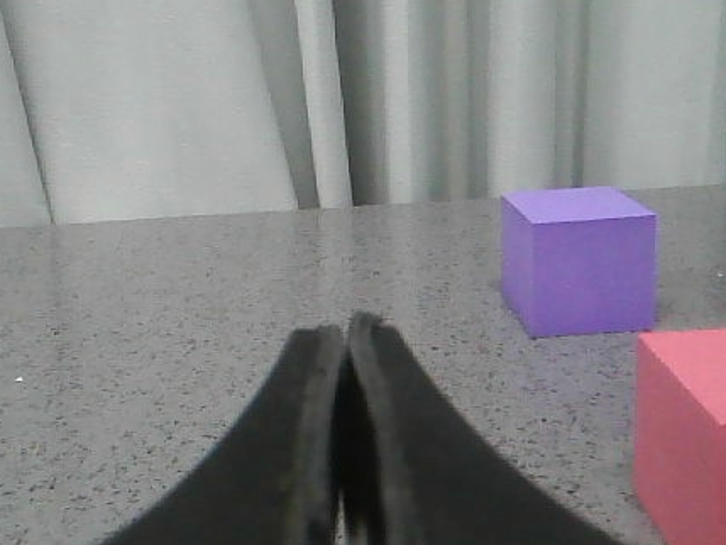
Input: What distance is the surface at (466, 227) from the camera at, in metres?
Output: 0.61 m.
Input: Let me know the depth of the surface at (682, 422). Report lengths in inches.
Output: 10 in, roughly.
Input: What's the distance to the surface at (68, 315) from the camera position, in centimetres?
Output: 49 cm.
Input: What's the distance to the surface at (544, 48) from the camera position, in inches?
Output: Its depth is about 25 in.
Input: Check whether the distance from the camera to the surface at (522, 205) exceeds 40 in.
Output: no
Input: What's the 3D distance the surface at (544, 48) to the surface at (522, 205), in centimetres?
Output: I'd say 26 cm.
